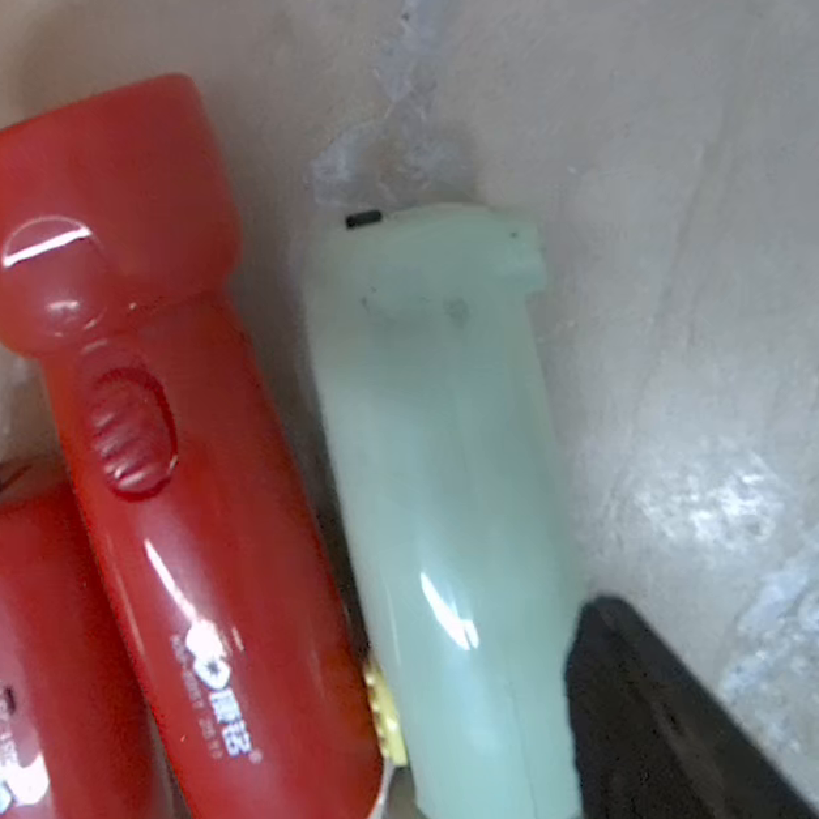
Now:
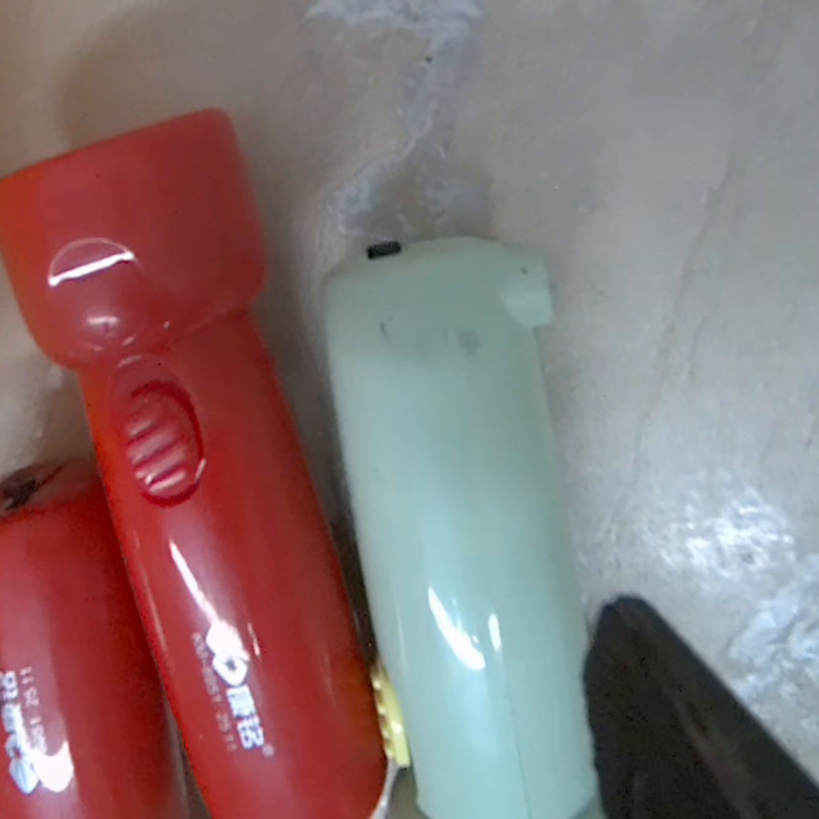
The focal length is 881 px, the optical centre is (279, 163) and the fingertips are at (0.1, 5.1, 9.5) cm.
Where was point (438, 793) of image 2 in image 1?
[436, 792]
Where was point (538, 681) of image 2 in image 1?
[540, 669]
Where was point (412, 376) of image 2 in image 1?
[397, 352]
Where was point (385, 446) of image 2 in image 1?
[371, 427]
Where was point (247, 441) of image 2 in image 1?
[224, 428]
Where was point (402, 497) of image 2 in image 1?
[390, 480]
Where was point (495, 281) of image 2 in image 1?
[484, 248]
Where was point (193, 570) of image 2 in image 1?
[170, 568]
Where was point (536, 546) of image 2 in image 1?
[532, 527]
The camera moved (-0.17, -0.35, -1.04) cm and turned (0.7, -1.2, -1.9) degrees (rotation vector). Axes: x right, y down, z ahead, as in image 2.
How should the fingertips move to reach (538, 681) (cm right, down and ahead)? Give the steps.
In image 1: (540, 669)
Lens distortion: small, but non-square pixels can throw off triangulation
Estimated depth ~ 14.4 cm
Right of the camera ~ 4.3 cm
Down from the camera ~ 7.9 cm
Offset = (right, down, depth) - fingertips = (4.3, 7.9, 14.4) - (0.1, 5.1, 9.5) = (4.2, 2.8, 4.9) cm
If I closed now, would that point be between the fingertips? no
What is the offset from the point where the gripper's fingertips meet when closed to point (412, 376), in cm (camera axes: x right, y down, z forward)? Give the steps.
In image 1: (397, 352)
Lens distortion: small
Corrected for the turn = (397, 352) rotated by (-0.7, 1.2, 1.9) degrees = (410, 368)
Shift in y = 368 - 376 = -8 px, too small to triangulate
Estimated depth ~ 14.2 cm
Right of the camera ~ 2.1 cm
Down from the camera ~ 3.2 cm
Offset = (right, down, depth) - fingertips = (2.1, 3.2, 14.2) - (0.1, 5.1, 9.5) = (2.0, -1.9, 4.7) cm
If I closed now, would that point be between the fingertips? no
